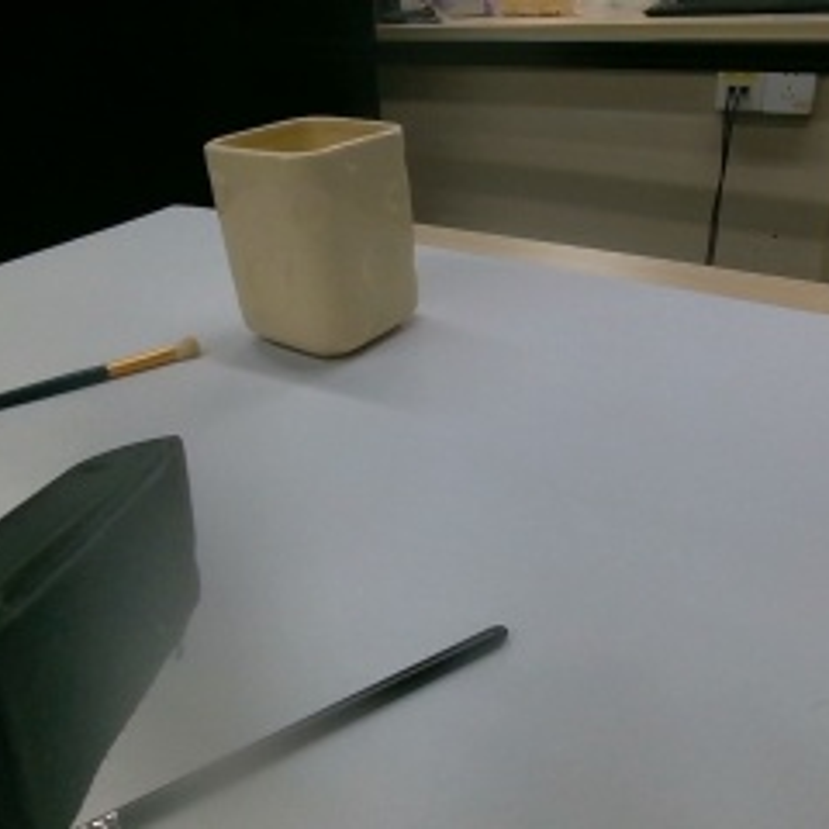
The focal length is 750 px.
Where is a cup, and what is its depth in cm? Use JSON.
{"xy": [305, 174], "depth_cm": 34.9}
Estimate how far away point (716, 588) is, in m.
0.247
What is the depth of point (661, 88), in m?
1.407
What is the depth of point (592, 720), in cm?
20.8
